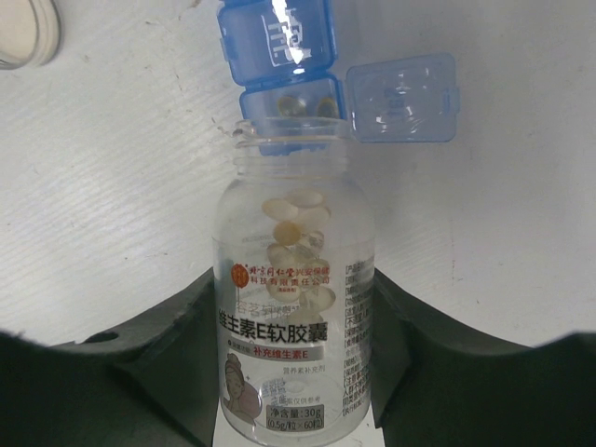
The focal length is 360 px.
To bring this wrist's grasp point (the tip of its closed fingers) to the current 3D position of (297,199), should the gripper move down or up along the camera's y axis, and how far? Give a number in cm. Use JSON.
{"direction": "up", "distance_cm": 2.4}

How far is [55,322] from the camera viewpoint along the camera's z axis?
23.0cm

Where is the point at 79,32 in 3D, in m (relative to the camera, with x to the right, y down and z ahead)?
(-0.093, -0.082, 0.152)

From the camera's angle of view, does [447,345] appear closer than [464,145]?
Yes

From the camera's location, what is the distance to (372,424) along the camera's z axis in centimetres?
25.2

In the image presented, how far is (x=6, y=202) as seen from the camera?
192 mm

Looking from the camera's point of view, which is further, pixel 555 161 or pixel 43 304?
pixel 43 304

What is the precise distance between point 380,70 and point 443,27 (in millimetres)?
42

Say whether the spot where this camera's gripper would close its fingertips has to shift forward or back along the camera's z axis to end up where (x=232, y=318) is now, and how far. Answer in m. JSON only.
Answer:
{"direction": "back", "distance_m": 0.049}

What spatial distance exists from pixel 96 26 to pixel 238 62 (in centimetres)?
7.0

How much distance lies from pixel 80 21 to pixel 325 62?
4.19 inches

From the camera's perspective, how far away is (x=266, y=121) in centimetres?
9.9

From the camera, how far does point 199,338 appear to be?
0.10m

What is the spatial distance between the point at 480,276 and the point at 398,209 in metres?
0.06

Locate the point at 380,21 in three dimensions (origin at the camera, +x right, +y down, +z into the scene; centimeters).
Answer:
(3.2, -8.1, 14.2)

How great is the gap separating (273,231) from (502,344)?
0.185 feet

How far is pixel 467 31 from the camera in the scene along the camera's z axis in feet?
0.46

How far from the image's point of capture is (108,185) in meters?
0.18

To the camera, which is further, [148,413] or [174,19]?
[174,19]

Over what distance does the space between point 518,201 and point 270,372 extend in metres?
0.14

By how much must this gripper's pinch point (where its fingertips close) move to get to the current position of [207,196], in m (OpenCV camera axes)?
(-0.045, -0.032, 0.033)

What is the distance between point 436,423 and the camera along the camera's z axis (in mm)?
70

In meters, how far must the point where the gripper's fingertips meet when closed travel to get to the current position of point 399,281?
0.07

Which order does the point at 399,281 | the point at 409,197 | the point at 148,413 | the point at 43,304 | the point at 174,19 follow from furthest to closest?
the point at 43,304 → the point at 399,281 → the point at 409,197 → the point at 174,19 → the point at 148,413

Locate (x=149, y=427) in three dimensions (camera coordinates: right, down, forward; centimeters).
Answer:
(-2.9, 3.9, 7.0)

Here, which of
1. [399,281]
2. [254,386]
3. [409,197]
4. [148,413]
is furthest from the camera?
[399,281]

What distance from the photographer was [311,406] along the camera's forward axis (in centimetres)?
9.8
